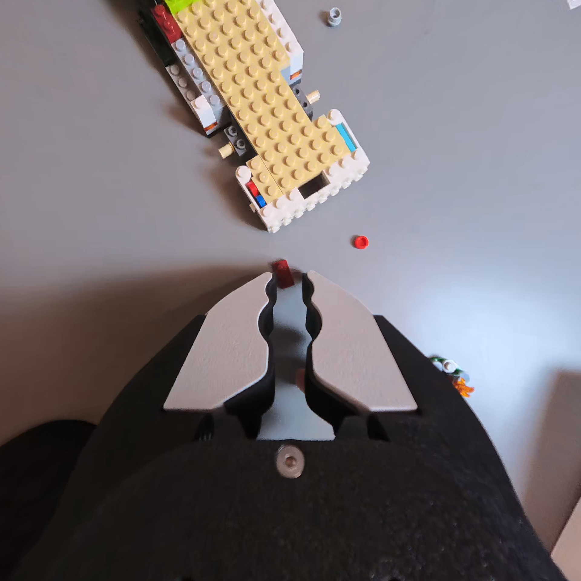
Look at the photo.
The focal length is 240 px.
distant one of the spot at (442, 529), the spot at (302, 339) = the spot at (302, 339)
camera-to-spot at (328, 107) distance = 0.15 metres
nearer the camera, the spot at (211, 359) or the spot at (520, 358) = the spot at (211, 359)
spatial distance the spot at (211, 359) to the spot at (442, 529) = 0.06 metres
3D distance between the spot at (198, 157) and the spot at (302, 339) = 0.13 metres
